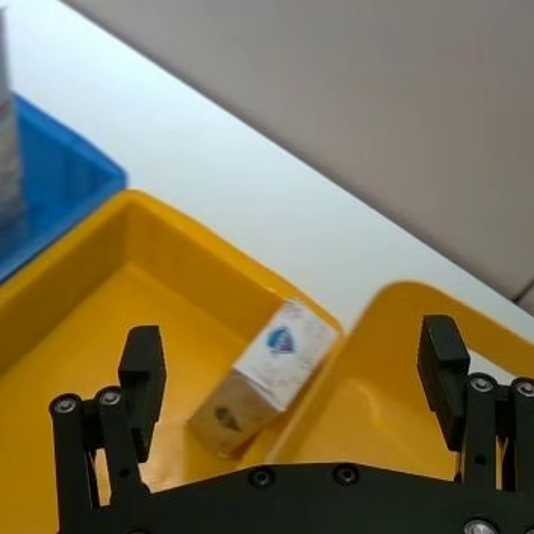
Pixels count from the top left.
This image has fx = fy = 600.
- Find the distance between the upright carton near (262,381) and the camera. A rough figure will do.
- Approx. 30 centimeters
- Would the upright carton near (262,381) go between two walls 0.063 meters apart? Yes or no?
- Yes
